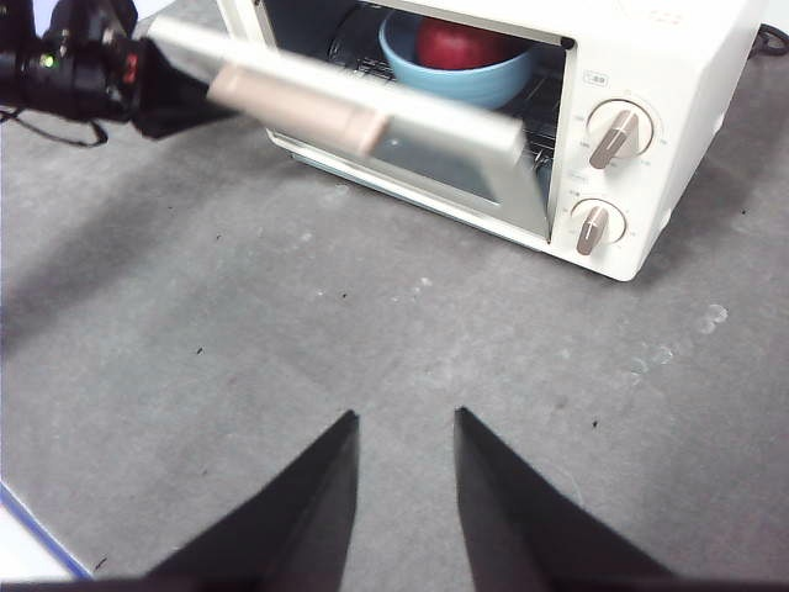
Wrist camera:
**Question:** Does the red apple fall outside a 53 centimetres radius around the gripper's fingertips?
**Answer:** No

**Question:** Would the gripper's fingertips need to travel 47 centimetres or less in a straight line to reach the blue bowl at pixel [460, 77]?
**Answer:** Yes

